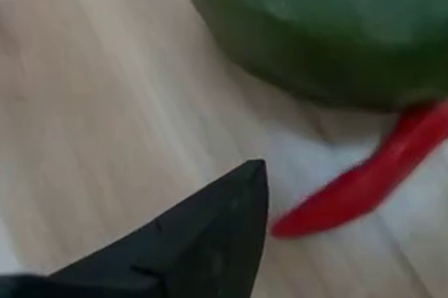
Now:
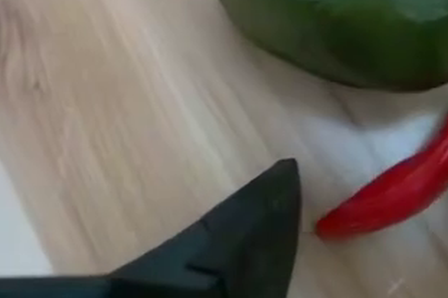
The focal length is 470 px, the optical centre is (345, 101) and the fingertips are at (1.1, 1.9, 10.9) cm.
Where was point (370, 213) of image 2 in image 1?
[325, 213]
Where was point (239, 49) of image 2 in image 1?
[218, 65]
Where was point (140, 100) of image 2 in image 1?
[121, 110]
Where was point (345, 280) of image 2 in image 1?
[308, 274]
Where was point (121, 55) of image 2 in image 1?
[104, 67]
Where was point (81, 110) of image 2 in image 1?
[62, 118]
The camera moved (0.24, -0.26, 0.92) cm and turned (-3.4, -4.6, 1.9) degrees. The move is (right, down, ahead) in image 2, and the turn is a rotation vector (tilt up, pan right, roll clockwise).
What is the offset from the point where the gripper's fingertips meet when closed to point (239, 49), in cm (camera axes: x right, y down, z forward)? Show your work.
In image 1: (218, 65)
Lens distortion: small
Without the rotation = (218, 65) rotated by (3.4, 4.6, -1.9) degrees = (256, 41)
Shift in x = 256 - 239 = 17 px
Pixels from centre = 256 - 345 = -89 px
Depth = (focal length × move right - pixels from centre × move ahead) / shift = (470 × 0.24 - (-89) × 0.92) / 17 = (112.8 - (-81.88)) / 17 = 194.68 / 17 = 11.5 cm
Right of the camera = (x - centre x) × depth / focal length = (239 - 345) × 11.5 / 470 = -2.6 cm
Down from the camera = (y - centre y) × depth / focal length = (49 - 101) × 11.5 / 470 = -1.3 cm
From the fingertips = (right, down, depth) - fingertips = (-2.6, -1.3, 11.5) - (1.1, 1.9, 10.9) = (-3.7, -3.2, 0.6) cm
Between the fingers? no
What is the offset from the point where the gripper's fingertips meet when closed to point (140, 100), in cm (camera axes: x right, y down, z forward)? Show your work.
In image 1: (121, 110)
Lens distortion: small
Without the rotation = (121, 110) rotated by (3.4, 4.6, -1.9) degrees = (166, 89)
Shift in x = 166 - 140 = 26 px
Pixels from centre = 166 - 345 = -179 px
Depth = (focal length × move right - pixels from centre × move ahead) / shift = (470 × 0.24 - (-179) × 0.92) / 26 = (112.8 - (-164.68)) / 26 = 277.48 / 26 = 10.7 cm
Right of the camera = (x - centre x) × depth / focal length = (140 - 345) × 10.7 / 470 = -4.7 cm
Down from the camera = (y - centre y) × depth / focal length = (100 - 101) × 10.7 / 470 = 0.0 cm
From the fingertips = (right, down, depth) - fingertips = (-4.7, 0.0, 10.7) - (1.1, 1.9, 10.9) = (-5.8, -1.9, -0.2) cm
Between the fingers? no
